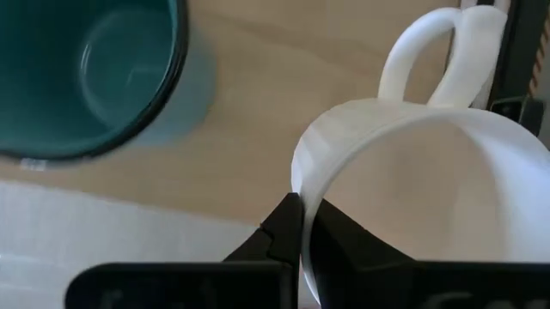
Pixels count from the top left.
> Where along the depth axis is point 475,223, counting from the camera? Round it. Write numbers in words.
Twelve centimetres
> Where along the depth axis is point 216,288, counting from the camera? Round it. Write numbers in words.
Four centimetres
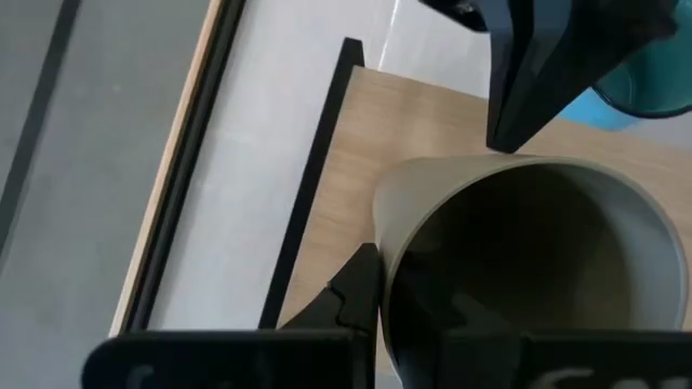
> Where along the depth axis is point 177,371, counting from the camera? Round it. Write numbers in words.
Four centimetres
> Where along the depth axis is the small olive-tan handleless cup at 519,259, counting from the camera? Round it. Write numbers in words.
Fifteen centimetres
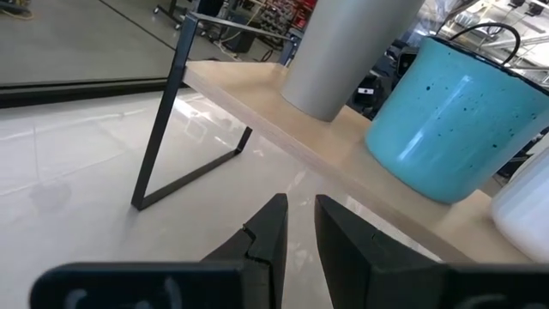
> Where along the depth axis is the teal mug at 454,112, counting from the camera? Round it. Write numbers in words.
Nineteen centimetres
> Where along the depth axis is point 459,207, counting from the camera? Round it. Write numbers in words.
Twenty-four centimetres
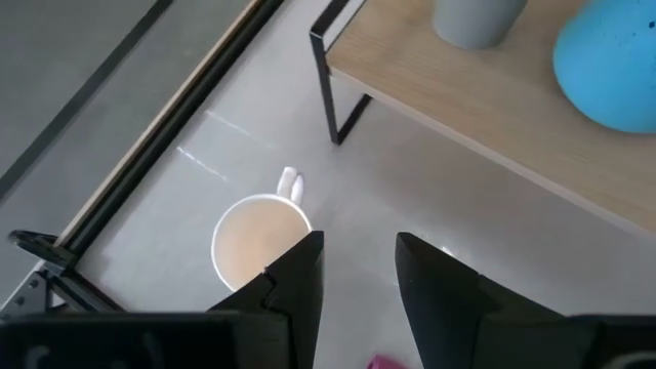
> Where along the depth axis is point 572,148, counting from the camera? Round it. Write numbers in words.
Twenty-two centimetres
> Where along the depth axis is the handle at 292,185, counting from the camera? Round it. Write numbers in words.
Thirty centimetres
